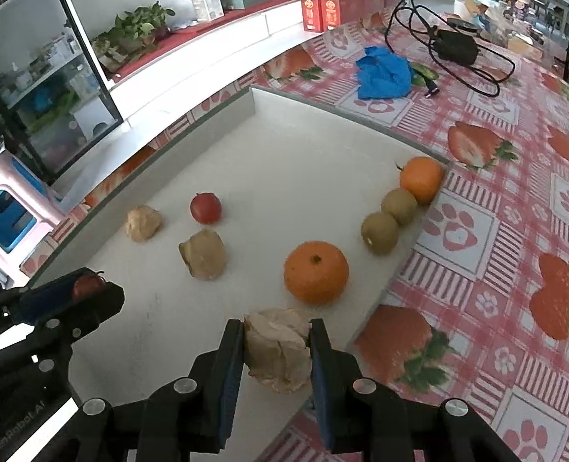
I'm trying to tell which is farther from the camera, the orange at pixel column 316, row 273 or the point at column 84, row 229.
the point at column 84, row 229
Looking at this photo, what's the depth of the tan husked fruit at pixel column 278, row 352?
10.2 centimetres
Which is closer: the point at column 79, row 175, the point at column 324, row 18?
the point at column 79, row 175
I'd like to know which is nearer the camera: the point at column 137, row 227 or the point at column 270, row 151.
the point at column 137, row 227
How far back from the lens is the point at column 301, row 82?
34.5 centimetres
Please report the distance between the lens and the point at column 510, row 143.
25.8 centimetres
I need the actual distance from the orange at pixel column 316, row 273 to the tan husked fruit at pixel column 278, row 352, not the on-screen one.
6.7 centimetres
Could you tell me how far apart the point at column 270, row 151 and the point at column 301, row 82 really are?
14.2 centimetres
